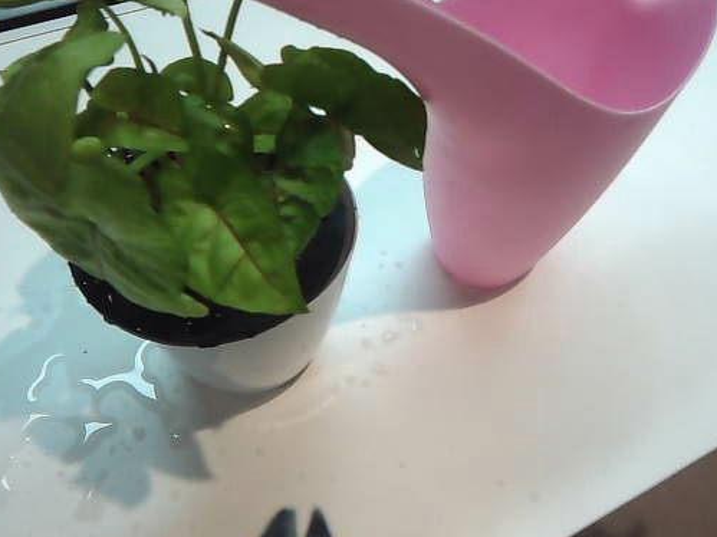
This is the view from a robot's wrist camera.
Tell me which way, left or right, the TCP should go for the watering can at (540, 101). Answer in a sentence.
I'd say right.
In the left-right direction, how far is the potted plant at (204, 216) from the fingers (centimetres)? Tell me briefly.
About 4.6 cm to the left.
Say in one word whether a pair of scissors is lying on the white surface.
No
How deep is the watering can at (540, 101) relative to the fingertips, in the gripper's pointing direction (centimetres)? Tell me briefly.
Around 19.9 cm to go.
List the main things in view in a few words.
potted plant, pink watering can, spilled water, white tabletop, gripper tips
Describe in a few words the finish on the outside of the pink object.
smooth, plain and unpatterned
